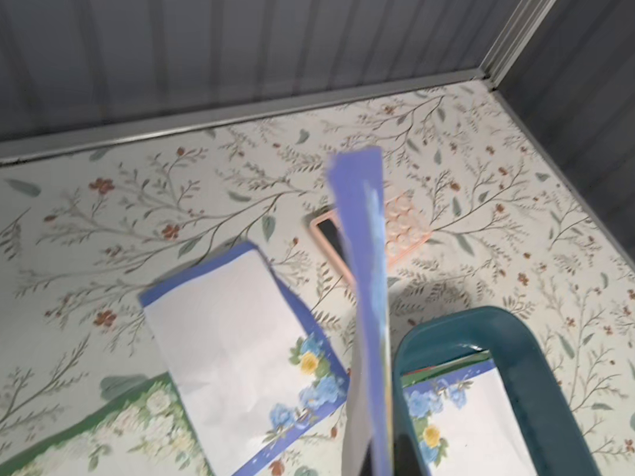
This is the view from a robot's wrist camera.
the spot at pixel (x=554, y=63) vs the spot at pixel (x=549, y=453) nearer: The spot at pixel (x=549, y=453)
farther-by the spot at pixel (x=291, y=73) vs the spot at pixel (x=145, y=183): 10.8 cm
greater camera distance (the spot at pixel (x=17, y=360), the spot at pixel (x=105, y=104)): The spot at pixel (x=105, y=104)
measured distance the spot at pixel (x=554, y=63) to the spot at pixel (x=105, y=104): 67.2 cm
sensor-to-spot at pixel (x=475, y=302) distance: 44.6 cm
